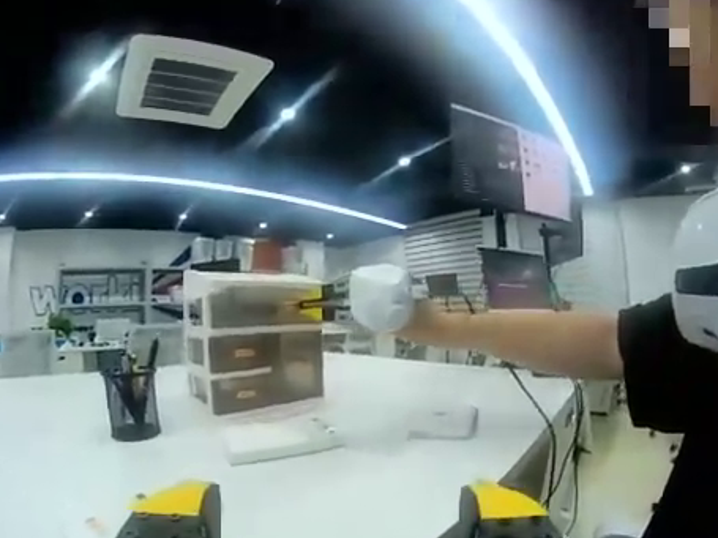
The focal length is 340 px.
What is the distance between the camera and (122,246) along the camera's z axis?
437.4 centimetres

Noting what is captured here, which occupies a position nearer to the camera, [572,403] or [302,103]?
[572,403]

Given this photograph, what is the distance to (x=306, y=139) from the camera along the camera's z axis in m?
3.31

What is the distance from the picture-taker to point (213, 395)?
45.6cm

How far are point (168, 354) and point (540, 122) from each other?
12.897 ft

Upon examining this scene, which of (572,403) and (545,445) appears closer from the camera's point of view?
(545,445)

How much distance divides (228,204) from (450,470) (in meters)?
5.04

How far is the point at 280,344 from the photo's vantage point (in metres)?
0.55

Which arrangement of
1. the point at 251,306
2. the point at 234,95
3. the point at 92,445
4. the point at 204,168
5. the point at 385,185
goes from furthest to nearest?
the point at 385,185 → the point at 204,168 → the point at 234,95 → the point at 251,306 → the point at 92,445

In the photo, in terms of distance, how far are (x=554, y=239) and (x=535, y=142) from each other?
3.113 ft

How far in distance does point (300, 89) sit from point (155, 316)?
3867 millimetres

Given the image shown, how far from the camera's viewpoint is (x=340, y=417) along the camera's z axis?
18.94 inches

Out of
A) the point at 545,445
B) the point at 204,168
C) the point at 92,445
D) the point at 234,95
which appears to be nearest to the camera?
the point at 92,445

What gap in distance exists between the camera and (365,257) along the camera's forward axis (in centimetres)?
639.0

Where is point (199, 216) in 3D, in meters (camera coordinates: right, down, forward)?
(-2.547, -0.929, 4.930)

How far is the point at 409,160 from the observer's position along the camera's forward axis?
384.6cm

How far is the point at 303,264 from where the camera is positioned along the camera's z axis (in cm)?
612.6

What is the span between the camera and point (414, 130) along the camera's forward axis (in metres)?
3.27

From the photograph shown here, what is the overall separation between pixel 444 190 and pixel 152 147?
3.91 metres

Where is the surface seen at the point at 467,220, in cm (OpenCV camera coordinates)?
(186.1, -88.4, 548.7)

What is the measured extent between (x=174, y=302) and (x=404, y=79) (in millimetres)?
4370

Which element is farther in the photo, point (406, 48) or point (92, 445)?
point (406, 48)

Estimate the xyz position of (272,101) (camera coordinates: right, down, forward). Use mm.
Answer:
(-729, -1516, 2622)
